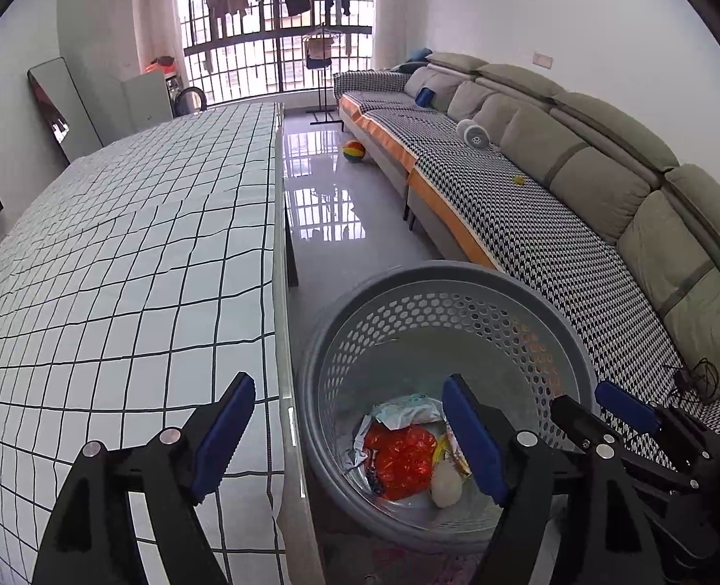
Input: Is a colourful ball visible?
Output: Yep.
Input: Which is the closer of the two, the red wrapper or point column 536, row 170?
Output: The red wrapper.
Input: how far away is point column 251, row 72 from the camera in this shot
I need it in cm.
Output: About 280.7 cm.
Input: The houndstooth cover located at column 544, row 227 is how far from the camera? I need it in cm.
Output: About 83.3 cm.
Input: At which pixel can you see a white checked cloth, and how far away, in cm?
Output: column 130, row 265, 25.1 cm
